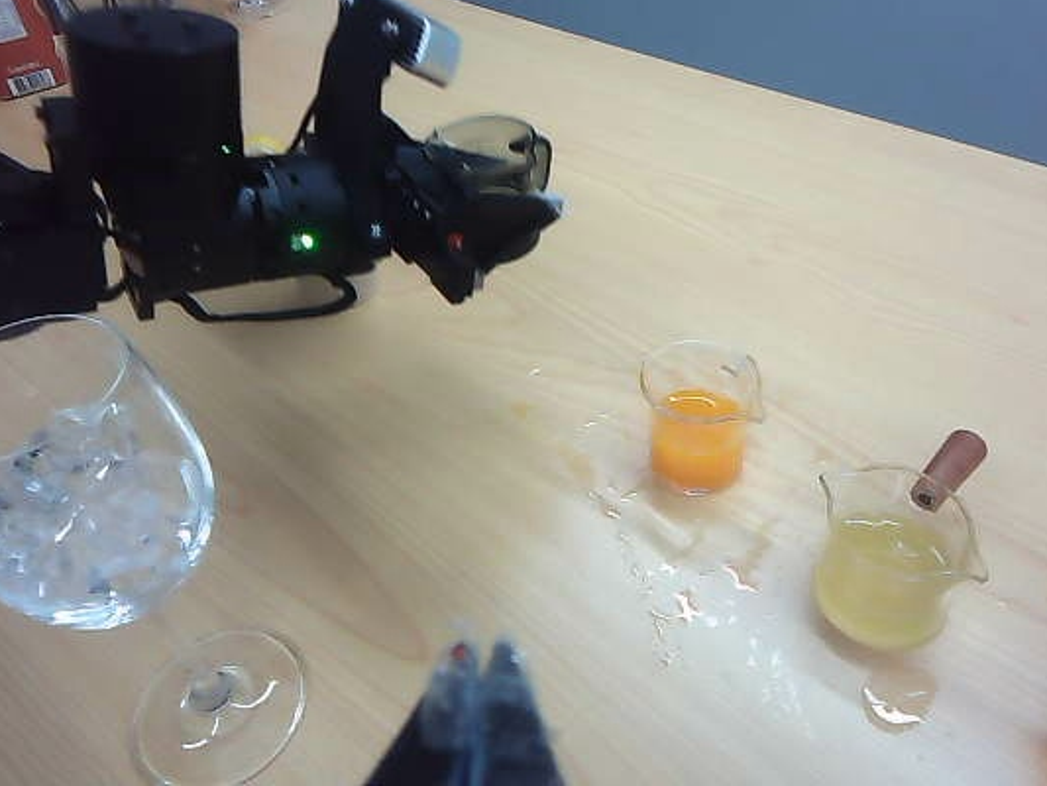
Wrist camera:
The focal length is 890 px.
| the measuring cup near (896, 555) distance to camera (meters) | 0.417 |
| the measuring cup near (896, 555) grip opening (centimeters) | 7.9 |
